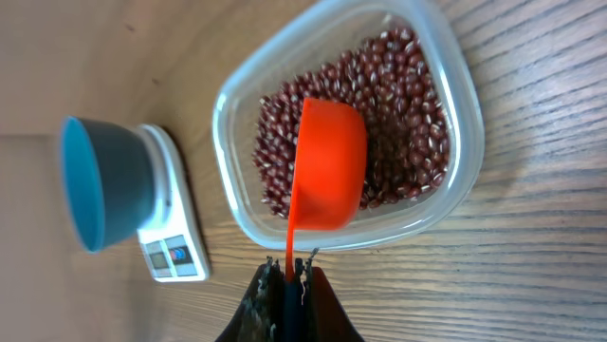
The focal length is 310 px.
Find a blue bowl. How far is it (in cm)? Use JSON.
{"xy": [108, 176], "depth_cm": 32.1}
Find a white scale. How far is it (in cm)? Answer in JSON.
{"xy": [167, 233], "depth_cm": 40.5}
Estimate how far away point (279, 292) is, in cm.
7.5
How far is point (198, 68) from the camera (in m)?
0.357
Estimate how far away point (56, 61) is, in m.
0.584
